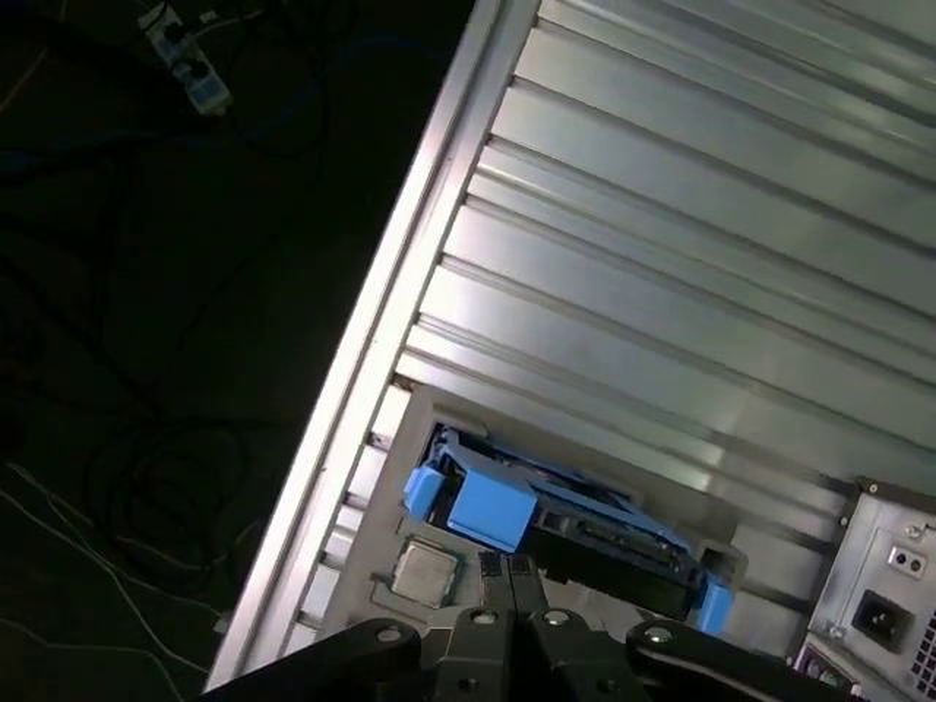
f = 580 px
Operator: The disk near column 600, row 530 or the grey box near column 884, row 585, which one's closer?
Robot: the disk
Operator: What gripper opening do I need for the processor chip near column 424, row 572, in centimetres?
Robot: 3.4 cm
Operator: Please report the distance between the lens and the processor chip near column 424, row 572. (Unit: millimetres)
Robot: 337 mm
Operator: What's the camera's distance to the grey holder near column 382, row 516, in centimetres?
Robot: 34.8 cm
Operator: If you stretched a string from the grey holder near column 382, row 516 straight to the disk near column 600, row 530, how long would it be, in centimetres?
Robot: 17.5 cm
